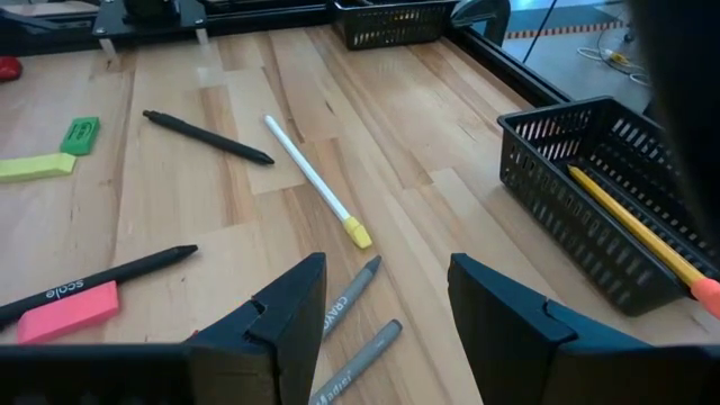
**Teleop check: in the wrist view, should I jog up or down to line up with the pencil bin at (588, 134), and how far in inches?**
up: 0.2

**How far ahead of the fingertips is the pencil bin at (588, 134), measured along the gripper's pointing direction in inches? Number only.**
8.0

**Which is nearer to the fingers' tips: the yellow pencil or the pink eraser at (83, 309)?**
yellow pencil

**Horizontal alignment with the pencil bin at (588, 134) requires moving which way, left or right?**
right

